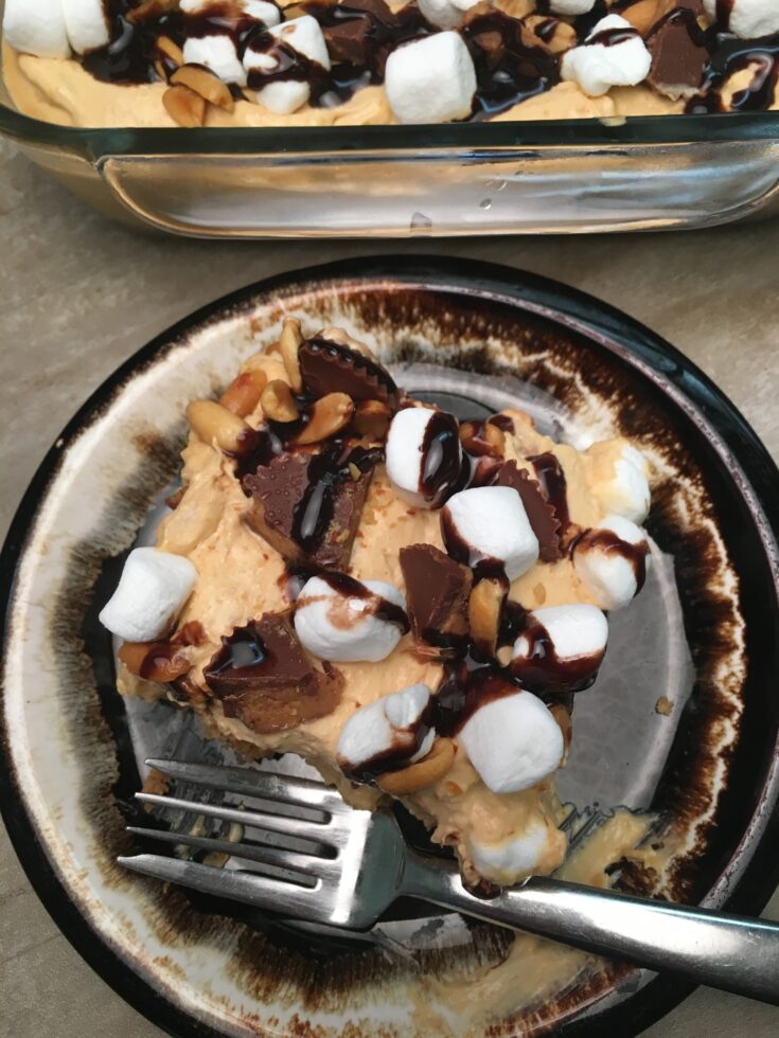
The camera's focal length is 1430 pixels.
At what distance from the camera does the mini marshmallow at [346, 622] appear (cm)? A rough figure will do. 26 cm
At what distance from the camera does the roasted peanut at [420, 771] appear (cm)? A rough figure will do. 26 cm
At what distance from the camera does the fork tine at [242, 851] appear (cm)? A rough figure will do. 28 cm
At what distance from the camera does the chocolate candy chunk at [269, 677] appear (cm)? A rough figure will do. 26 cm
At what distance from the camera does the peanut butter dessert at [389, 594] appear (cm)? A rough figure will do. 26 cm
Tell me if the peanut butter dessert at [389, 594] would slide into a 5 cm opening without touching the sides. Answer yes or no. no
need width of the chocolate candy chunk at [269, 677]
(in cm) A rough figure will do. 2 cm
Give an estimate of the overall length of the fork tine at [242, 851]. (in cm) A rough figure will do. 4 cm
